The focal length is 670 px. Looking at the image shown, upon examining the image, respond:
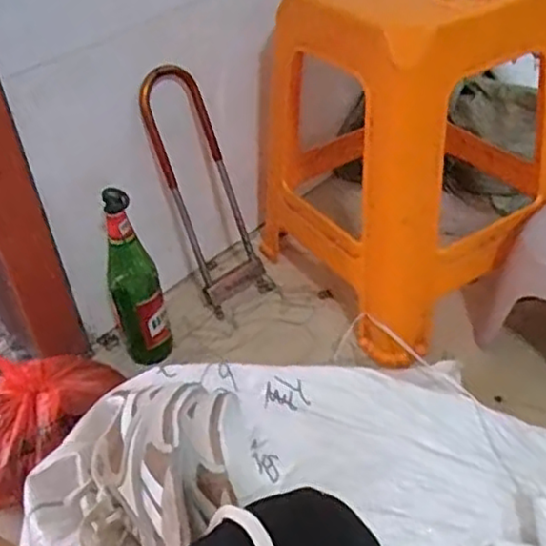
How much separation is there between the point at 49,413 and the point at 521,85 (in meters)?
0.970

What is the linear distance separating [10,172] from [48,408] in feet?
1.244

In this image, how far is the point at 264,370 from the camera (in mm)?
814

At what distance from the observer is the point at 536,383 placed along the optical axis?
35.99 inches

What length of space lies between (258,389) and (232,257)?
41.2 cm

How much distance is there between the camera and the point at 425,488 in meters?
0.728

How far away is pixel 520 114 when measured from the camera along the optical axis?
48.00 inches

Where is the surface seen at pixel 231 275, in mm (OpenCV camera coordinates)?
(-65, 4, 1038)

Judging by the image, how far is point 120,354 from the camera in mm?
1013

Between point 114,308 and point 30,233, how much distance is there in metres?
0.191

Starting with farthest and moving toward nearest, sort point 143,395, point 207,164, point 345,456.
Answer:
1. point 207,164
2. point 345,456
3. point 143,395

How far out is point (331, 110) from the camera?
112.4cm

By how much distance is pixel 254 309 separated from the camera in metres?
1.079

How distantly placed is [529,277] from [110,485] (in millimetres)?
622

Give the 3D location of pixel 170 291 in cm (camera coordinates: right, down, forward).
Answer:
(-17.1, 3.0, 111.1)

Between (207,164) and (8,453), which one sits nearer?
(8,453)

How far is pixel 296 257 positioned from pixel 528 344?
41.0cm

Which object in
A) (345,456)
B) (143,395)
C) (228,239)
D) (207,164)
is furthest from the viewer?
(228,239)

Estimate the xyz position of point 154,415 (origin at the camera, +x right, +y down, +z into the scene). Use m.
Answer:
(-0.109, 0.132, 0.624)

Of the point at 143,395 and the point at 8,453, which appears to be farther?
the point at 8,453

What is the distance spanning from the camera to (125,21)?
0.986 m

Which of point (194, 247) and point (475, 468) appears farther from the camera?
point (194, 247)

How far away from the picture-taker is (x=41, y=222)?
3.405 feet
